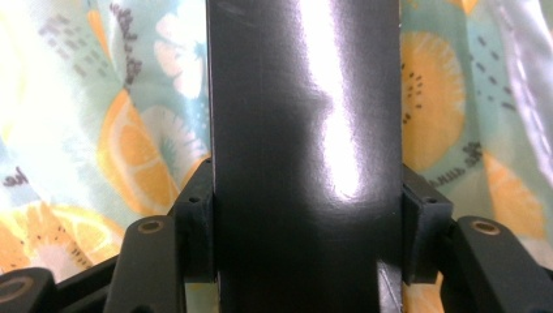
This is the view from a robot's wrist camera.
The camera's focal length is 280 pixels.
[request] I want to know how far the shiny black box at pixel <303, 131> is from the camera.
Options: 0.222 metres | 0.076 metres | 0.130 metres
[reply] 0.076 metres
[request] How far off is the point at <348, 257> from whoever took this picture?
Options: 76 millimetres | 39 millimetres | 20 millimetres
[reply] 76 millimetres
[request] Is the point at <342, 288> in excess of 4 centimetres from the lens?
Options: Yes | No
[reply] Yes
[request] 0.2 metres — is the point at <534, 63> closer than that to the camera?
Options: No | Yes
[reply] Yes
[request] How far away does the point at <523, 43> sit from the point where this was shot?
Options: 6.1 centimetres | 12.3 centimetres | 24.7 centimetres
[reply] 12.3 centimetres
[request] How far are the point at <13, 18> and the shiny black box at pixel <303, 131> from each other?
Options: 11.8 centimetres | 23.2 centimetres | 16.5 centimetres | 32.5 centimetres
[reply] 11.8 centimetres
